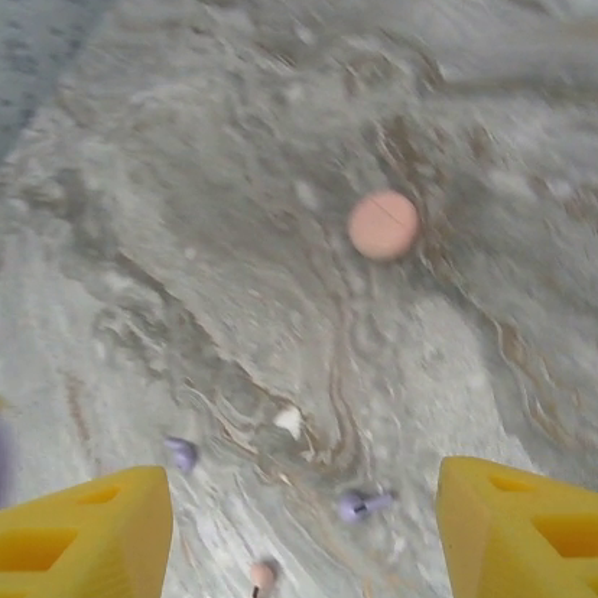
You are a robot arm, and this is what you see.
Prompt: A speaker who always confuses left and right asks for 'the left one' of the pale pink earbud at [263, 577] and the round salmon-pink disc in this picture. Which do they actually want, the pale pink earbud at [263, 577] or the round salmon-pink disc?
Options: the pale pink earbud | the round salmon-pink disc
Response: the round salmon-pink disc

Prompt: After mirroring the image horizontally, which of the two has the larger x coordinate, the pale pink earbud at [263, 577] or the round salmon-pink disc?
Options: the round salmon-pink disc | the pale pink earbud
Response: the pale pink earbud

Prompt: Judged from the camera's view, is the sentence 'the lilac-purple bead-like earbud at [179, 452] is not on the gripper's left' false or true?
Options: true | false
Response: false

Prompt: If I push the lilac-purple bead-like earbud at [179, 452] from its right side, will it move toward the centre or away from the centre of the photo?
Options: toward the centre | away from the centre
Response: away from the centre

